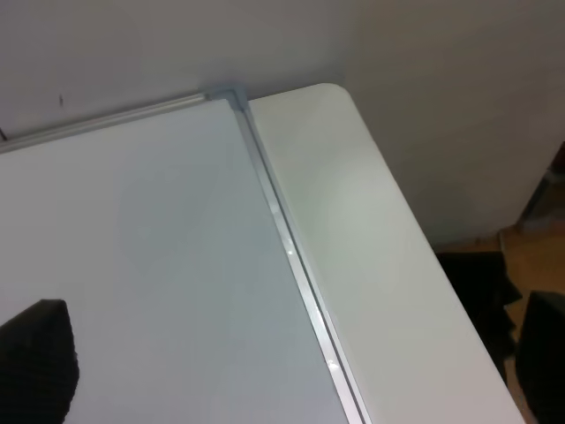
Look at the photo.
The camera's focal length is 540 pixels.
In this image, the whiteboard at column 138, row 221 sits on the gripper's left.
